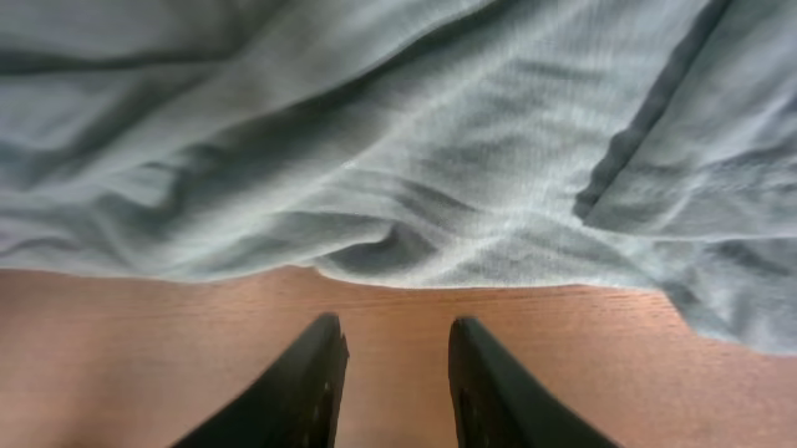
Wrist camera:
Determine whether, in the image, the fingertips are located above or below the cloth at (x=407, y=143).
below

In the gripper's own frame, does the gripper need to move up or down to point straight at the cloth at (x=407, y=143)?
up

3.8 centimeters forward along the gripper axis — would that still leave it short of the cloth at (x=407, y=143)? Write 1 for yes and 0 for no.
1

